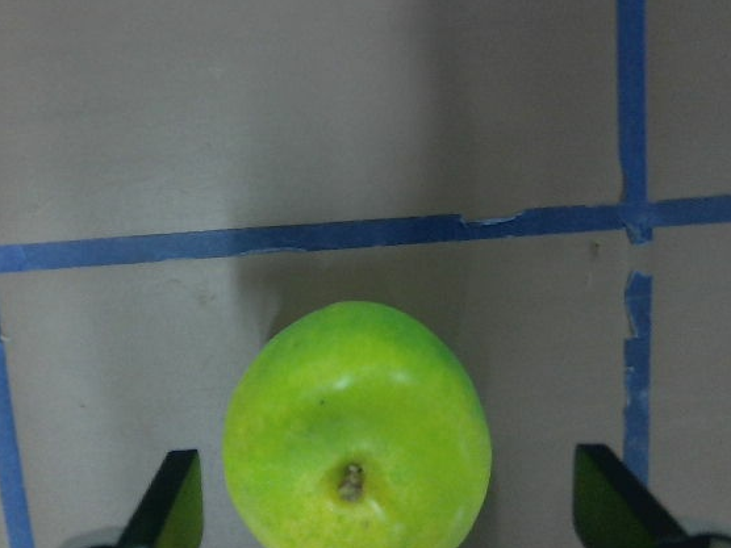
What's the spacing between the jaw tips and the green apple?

0.01 m

